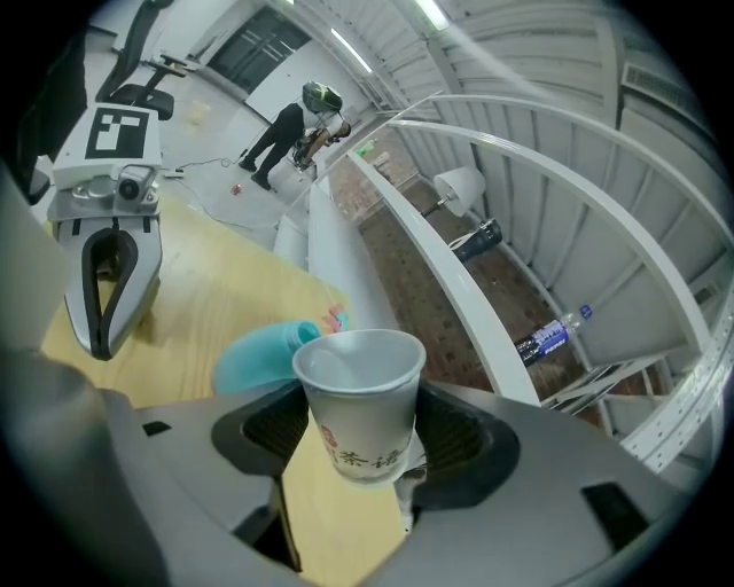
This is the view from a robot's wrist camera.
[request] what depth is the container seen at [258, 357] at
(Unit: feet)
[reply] 0.4
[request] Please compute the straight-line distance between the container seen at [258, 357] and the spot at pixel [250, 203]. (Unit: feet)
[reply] 6.8
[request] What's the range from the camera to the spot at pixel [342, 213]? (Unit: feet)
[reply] 4.9
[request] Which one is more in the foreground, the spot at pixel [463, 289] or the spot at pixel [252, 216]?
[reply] spot at pixel [463, 289]
